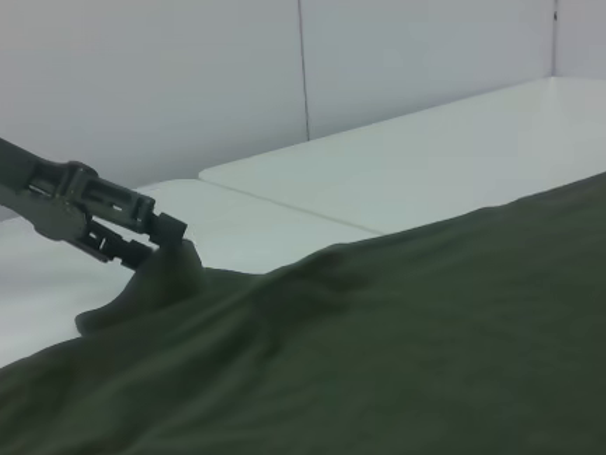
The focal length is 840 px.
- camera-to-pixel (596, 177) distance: 75.5 centimetres
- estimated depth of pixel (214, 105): 92.4 centimetres
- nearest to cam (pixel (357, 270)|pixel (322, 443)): pixel (322, 443)
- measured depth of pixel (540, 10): 116.3 centimetres
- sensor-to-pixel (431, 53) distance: 108.1 centimetres
